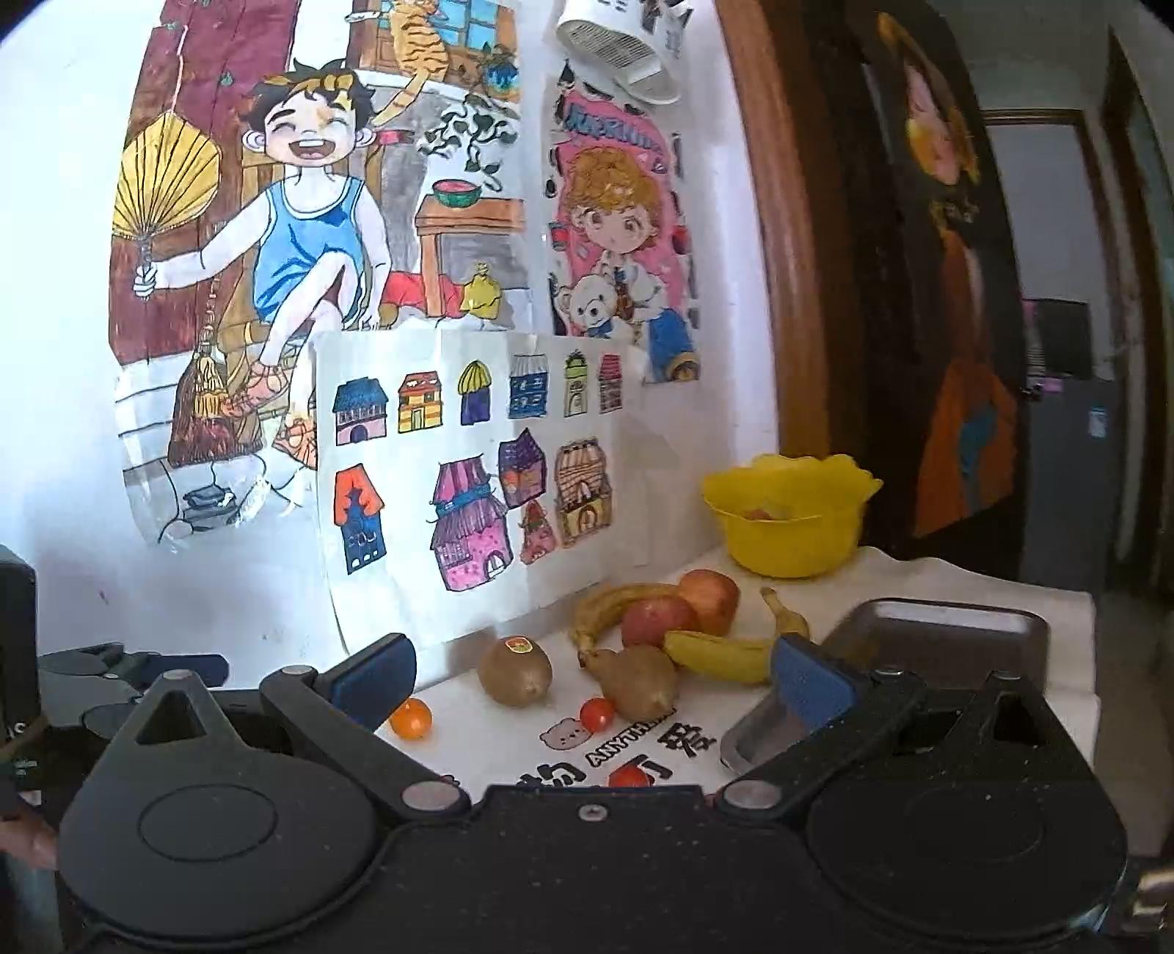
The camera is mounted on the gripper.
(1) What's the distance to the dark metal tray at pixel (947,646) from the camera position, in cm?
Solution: 40.2 centimeters or so.
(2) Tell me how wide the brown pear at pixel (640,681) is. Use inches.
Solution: I'd estimate 2.3 inches.
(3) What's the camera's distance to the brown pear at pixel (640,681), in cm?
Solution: It's about 37.7 centimeters away.
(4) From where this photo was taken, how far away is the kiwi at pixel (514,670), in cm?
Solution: The depth is 40.5 centimeters.
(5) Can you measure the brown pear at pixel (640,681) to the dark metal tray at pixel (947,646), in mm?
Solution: Around 281 millimeters, point to point.
